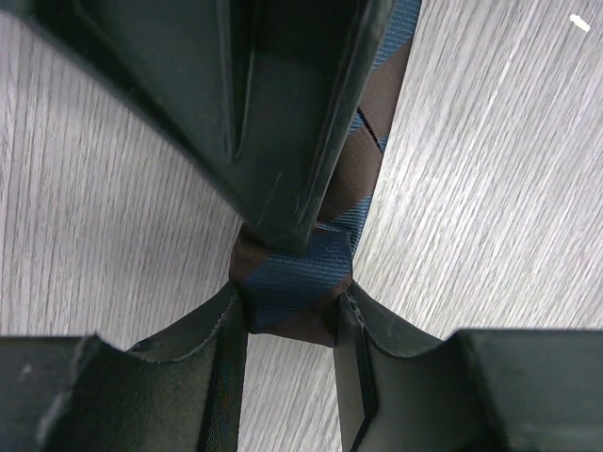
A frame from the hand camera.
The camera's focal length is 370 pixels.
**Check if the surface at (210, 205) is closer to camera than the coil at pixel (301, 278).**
Nope

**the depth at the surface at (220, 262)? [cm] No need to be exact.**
15 centimeters

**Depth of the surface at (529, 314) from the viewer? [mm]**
163 millimeters

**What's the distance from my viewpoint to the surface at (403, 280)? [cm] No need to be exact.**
16 centimeters

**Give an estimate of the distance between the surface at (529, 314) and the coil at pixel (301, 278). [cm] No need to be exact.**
11 centimeters

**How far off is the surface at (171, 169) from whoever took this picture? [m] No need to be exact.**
0.14 meters

